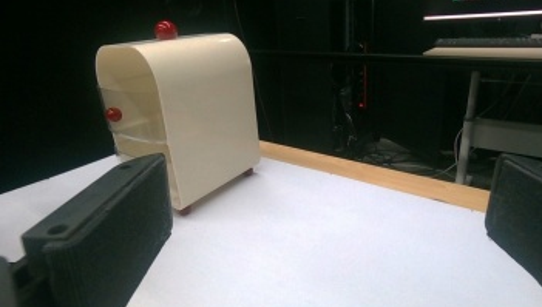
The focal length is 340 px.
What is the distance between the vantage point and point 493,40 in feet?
3.987

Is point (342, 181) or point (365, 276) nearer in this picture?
point (365, 276)

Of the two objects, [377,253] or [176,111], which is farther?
[176,111]

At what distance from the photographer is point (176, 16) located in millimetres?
1358

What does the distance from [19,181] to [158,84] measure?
886 mm

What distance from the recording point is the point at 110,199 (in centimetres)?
7.2

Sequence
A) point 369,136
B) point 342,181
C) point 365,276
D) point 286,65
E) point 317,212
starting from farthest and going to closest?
point 369,136
point 286,65
point 342,181
point 317,212
point 365,276

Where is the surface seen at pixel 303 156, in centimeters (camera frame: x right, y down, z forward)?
(6.1, 0.5, 62.1)

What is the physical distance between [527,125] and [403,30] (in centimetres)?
87.7

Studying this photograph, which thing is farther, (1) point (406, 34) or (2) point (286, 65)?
(1) point (406, 34)

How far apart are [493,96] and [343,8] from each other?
3.136 feet

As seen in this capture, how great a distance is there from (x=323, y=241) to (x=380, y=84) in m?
1.984

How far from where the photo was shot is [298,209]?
0.429 meters

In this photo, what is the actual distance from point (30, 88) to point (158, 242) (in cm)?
113.2

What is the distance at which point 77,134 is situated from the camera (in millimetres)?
1110

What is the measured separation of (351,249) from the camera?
0.349 meters

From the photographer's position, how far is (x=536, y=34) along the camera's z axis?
4.246ft

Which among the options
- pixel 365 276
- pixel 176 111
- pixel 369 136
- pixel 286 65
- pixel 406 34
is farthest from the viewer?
pixel 369 136

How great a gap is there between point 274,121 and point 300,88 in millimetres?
214

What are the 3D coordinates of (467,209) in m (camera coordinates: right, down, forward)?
(0.240, 0.068, 0.398)

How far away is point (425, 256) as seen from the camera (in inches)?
12.88

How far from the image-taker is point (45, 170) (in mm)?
1048

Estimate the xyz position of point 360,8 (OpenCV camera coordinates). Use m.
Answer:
(0.549, -0.889, 1.994)
